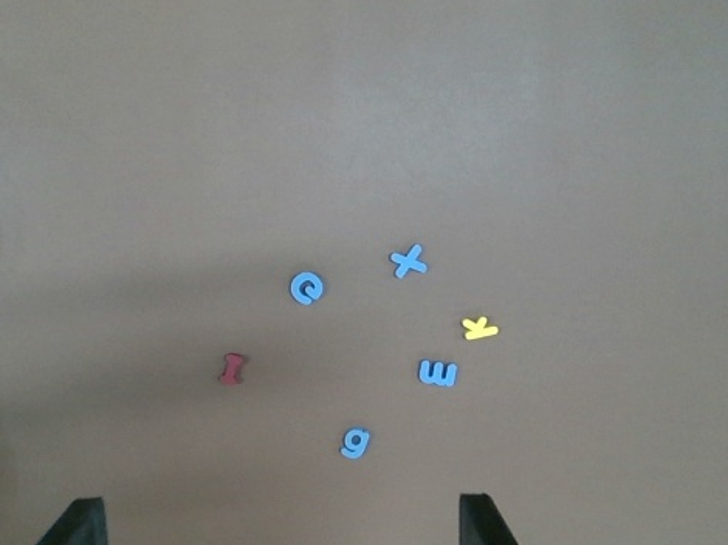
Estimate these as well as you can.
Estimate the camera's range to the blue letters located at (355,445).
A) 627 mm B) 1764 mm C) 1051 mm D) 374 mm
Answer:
A
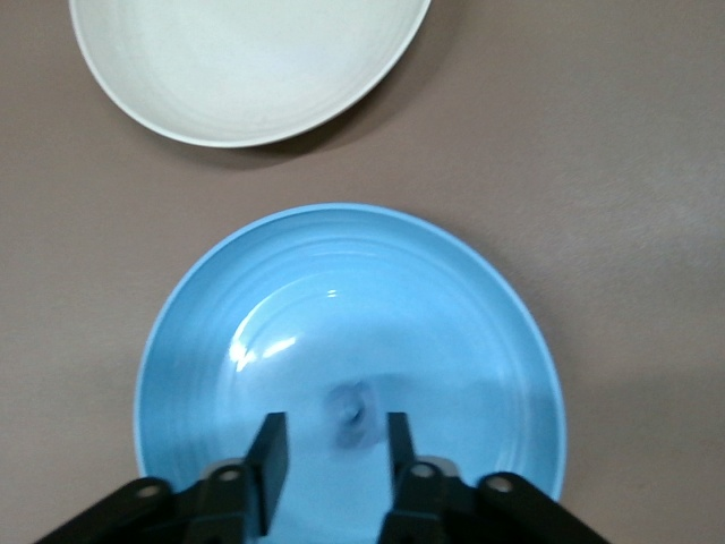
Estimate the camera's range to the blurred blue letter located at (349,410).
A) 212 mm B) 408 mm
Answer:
A
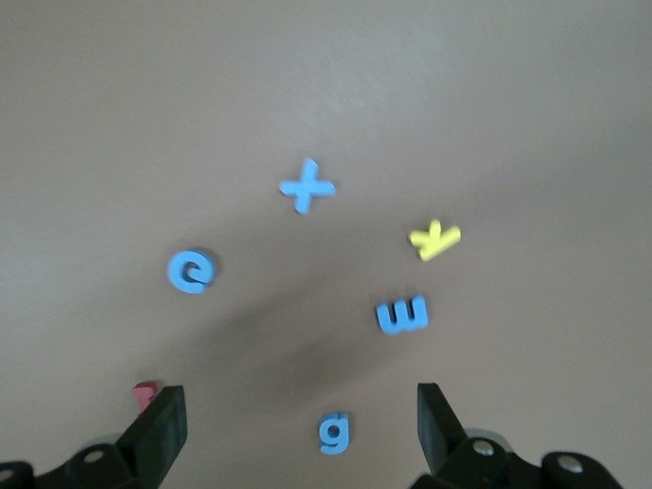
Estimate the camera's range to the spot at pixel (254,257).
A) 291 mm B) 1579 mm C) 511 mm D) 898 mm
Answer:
A
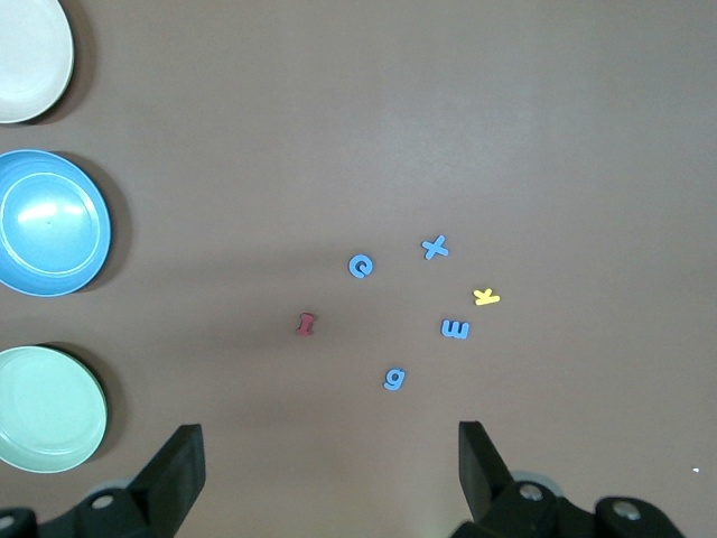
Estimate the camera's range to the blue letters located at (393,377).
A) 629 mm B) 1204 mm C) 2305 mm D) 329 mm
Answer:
A
